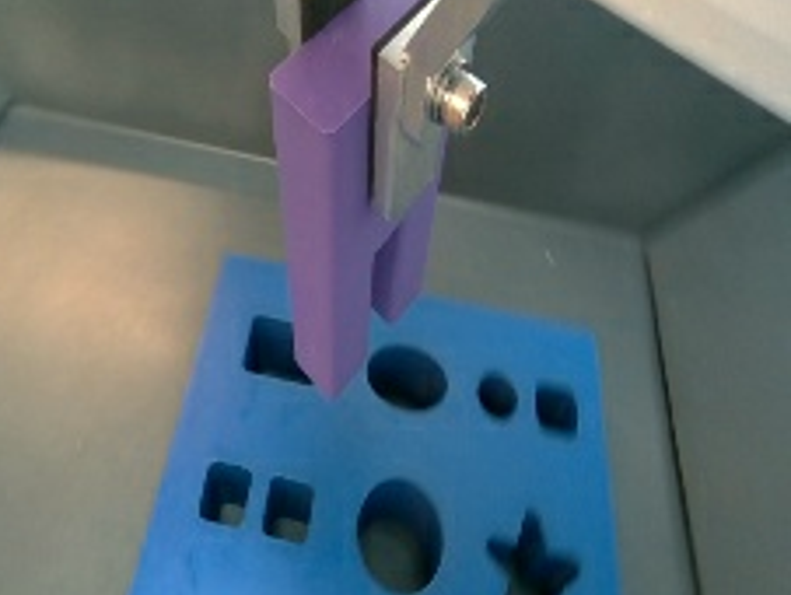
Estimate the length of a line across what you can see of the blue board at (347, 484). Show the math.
Actual span ≈ 23.0 cm
Opposite edges: (162, 484), (607, 484)
Span in the image = 607 − 162 = 445 px
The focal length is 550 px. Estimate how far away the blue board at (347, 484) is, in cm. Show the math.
Distance from the camera = focal length × actual span ÷ span in the image = 550 × 23.0 ÷ 445 = 28.4 cm
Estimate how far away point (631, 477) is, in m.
0.339
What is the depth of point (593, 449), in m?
0.293
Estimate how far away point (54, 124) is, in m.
0.464
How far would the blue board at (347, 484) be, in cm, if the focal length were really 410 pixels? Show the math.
Distance from the camera = focal length × actual span ÷ span in the image = 410 × 23.0 ÷ 445 = 21.2 cm
